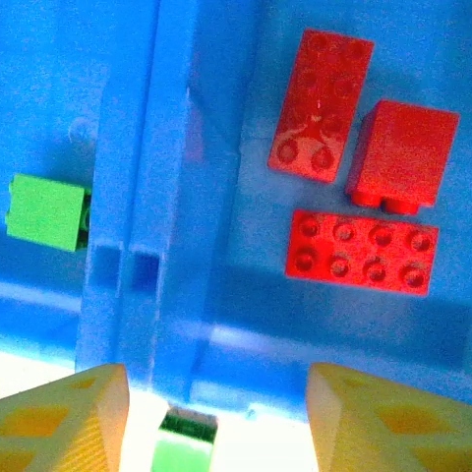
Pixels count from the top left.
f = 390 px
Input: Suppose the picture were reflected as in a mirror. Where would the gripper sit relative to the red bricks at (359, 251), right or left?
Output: right
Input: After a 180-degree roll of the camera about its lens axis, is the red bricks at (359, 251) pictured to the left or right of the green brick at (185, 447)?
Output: left
